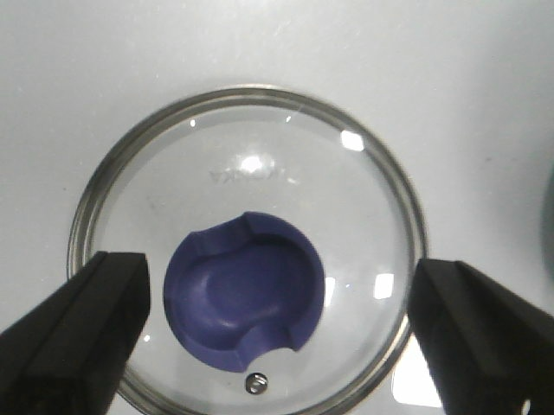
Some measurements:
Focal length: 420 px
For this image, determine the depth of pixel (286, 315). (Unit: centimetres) Close to 16.0 centimetres.
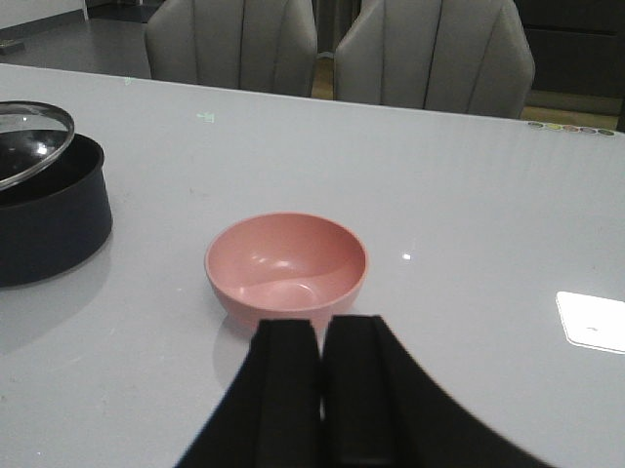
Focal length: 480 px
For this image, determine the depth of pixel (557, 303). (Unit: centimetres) Close to 45.1 centimetres.
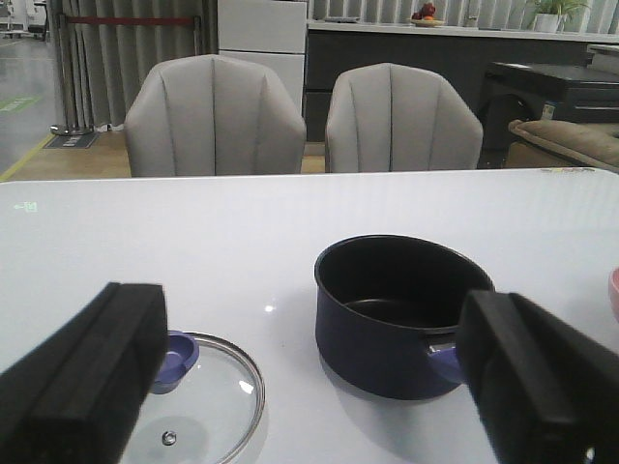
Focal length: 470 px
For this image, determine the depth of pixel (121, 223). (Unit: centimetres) Close to 72.7 centimetres.
